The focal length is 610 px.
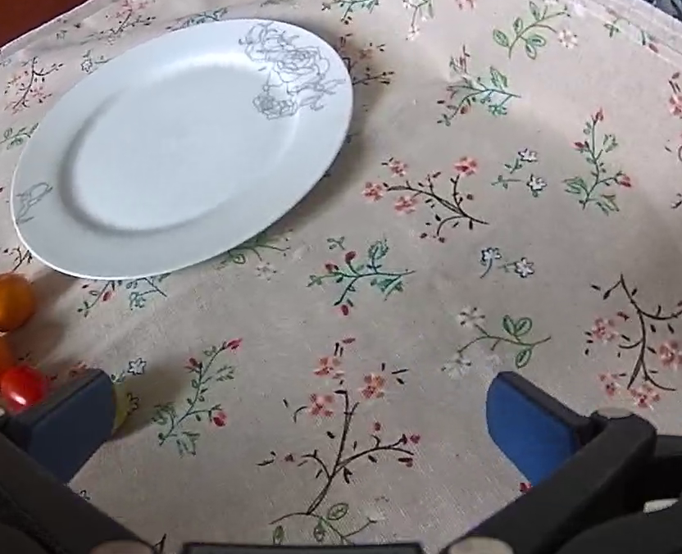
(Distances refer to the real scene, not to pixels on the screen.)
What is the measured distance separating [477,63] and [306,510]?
9.06 inches

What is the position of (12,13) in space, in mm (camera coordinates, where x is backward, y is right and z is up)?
(-421, -272, 217)

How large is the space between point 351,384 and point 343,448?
0.085 ft

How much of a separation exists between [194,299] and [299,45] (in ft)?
0.567

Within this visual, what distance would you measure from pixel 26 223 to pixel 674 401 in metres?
0.321

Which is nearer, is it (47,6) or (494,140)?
(494,140)

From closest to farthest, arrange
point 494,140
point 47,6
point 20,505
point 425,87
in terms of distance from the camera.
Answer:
point 20,505, point 494,140, point 425,87, point 47,6

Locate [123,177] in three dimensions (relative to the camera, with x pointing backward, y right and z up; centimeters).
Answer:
(-32.3, -12.1, 5.5)

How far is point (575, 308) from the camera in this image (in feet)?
0.752

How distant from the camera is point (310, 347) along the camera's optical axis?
0.803ft

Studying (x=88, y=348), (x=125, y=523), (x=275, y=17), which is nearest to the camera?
(x=125, y=523)

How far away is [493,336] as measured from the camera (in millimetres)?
231

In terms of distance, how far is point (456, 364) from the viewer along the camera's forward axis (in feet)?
0.746

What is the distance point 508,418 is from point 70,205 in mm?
276

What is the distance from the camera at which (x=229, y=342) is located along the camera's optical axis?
9.98 inches

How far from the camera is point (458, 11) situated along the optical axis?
11.53 inches

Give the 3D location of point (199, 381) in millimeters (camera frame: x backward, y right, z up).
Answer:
(-246, -58, -44)

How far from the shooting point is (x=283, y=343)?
0.248m

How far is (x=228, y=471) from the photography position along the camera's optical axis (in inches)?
8.63

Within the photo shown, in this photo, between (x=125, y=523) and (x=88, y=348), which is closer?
(x=125, y=523)

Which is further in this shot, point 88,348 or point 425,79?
point 425,79

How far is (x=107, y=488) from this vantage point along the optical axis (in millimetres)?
223

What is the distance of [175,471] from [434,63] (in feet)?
0.832
